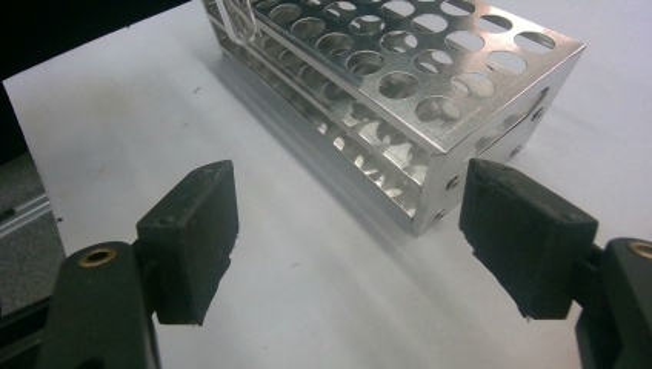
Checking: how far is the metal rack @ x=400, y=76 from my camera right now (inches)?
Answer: 6.2 in
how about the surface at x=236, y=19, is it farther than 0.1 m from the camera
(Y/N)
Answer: Y
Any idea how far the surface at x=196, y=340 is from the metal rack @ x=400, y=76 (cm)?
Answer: 16.4 cm
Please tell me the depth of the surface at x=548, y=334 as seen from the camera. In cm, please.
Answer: 15.5 cm
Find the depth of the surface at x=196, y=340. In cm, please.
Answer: 16.8 cm
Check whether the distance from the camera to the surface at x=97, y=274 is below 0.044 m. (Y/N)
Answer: N
